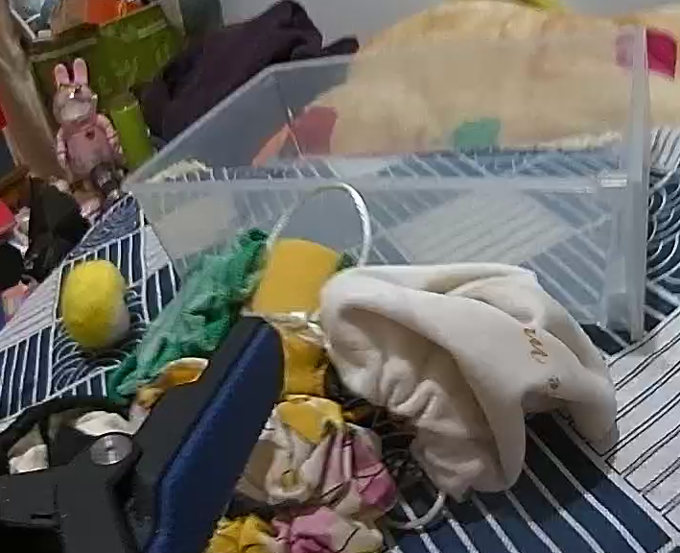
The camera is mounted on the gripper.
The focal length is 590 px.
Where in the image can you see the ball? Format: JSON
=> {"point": [91, 300]}
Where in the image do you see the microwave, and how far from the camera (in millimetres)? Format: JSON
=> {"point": null, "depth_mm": null}
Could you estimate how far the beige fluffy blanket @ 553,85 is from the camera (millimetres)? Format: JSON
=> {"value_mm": 315}
